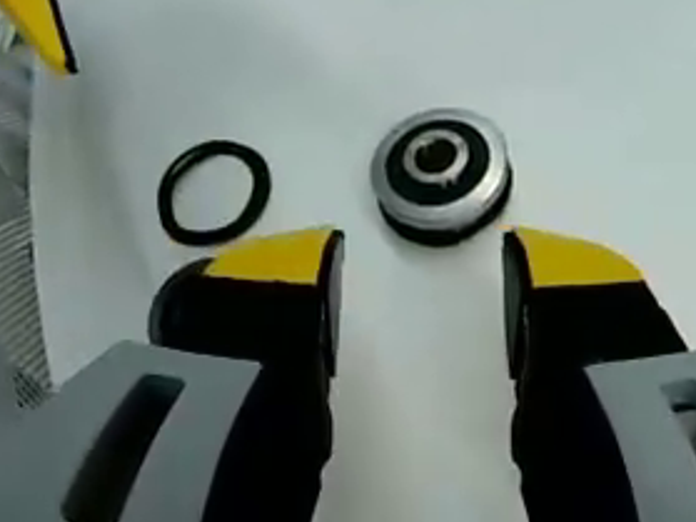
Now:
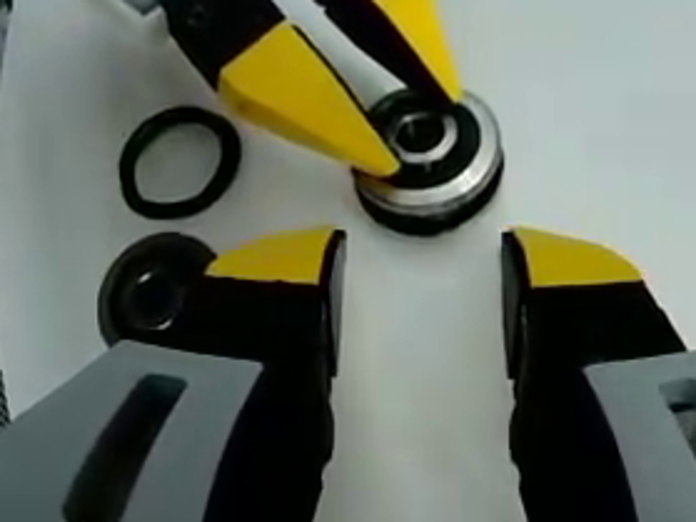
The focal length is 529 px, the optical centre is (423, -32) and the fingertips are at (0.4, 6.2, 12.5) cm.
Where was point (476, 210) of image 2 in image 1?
[488, 222]
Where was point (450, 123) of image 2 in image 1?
[461, 143]
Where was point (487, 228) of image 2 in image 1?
[496, 237]
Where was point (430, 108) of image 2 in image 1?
[442, 130]
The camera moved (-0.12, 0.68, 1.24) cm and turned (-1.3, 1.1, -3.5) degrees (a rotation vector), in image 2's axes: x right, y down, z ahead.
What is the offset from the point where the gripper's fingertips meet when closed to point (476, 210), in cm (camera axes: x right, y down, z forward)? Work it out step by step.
In image 1: (488, 222)
Lens distortion: too large to triangulate
Estimated depth ≈ 13.2 cm
Right of the camera ≈ 1.4 cm
Down from the camera ≈ 6.5 cm
Offset = (right, down, depth) - fingertips = (1.4, 6.5, 13.2) - (0.4, 6.2, 12.5) = (1.0, 0.3, 0.7) cm
Between the fingers? maybe
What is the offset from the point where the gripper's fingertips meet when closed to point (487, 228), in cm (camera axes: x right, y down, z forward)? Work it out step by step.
In image 1: (496, 237)
Lens distortion: too large to triangulate
Estimated depth ≈ 13.1 cm
Right of the camera ≈ 1.7 cm
Down from the camera ≈ 7.1 cm
Offset = (right, down, depth) - fingertips = (1.7, 7.1, 13.1) - (0.4, 6.2, 12.5) = (1.3, 0.9, 0.6) cm
Between the fingers? maybe
